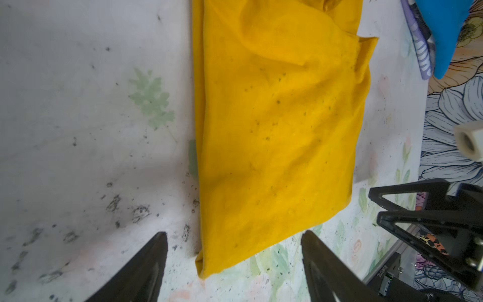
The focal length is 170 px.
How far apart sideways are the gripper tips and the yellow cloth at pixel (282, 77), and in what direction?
0.038 metres to the right or so.
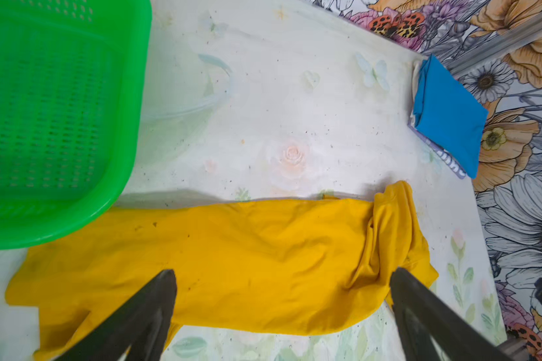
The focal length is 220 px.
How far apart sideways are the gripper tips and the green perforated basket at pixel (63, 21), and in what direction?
0.258 metres to the left or so.
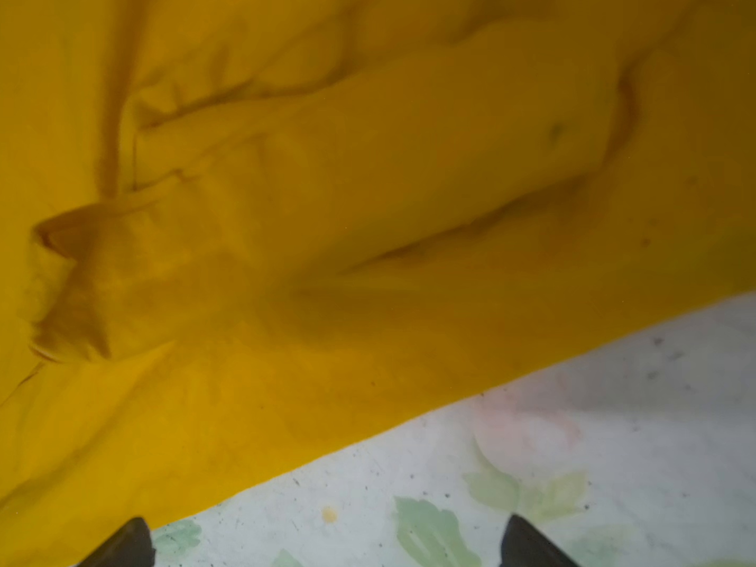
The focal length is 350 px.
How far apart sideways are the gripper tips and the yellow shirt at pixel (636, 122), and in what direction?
0.076 metres to the right or so.
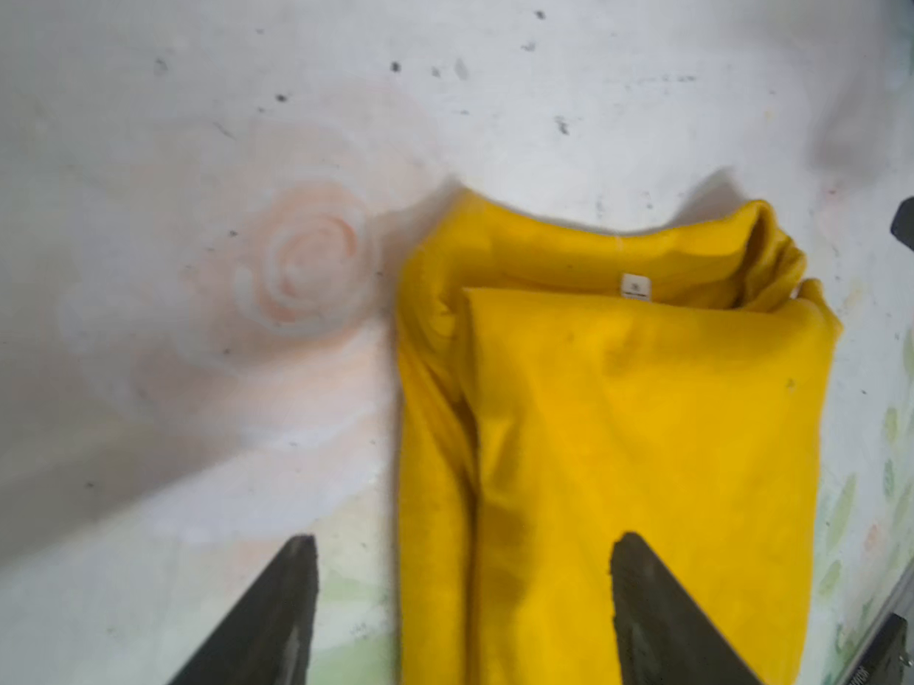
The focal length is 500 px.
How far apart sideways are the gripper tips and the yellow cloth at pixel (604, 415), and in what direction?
0.042 metres to the right or so.
